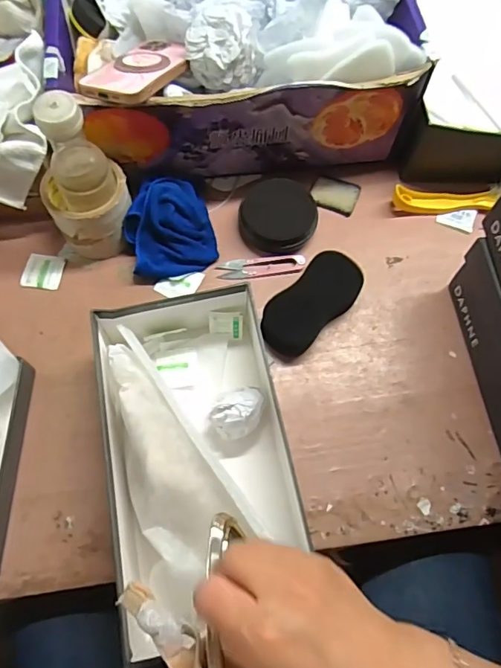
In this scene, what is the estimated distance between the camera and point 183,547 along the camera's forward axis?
405 mm

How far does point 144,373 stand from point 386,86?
0.38 m

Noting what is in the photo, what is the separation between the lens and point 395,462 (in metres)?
0.50

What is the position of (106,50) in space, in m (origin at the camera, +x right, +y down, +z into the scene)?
(-0.164, -0.322, 0.553)

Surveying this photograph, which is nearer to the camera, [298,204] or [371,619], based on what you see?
[371,619]

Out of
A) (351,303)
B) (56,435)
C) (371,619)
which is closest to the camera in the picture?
(371,619)

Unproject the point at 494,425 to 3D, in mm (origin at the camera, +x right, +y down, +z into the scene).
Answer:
(255, 95, 507)

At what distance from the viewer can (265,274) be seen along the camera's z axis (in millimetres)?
574

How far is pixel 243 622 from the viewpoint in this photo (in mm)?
239

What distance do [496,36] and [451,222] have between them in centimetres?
26.3

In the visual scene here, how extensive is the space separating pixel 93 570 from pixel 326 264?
0.39m

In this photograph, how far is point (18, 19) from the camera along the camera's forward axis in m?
0.60

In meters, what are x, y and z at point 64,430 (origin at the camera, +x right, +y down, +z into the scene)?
(-0.195, 0.101, 0.509)

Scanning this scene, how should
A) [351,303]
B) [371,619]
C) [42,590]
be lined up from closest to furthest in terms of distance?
[371,619] → [42,590] → [351,303]

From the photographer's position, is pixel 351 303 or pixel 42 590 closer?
pixel 42 590

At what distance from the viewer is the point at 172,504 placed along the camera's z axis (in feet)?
1.34

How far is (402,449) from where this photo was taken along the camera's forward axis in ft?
1.65

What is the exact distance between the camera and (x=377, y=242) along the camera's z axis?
1.953 ft

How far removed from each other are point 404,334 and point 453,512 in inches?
7.54

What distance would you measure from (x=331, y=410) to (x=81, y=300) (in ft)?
1.02

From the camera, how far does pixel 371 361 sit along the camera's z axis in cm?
53.9

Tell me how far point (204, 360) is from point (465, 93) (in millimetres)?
507

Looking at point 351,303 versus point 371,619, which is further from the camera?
point 351,303
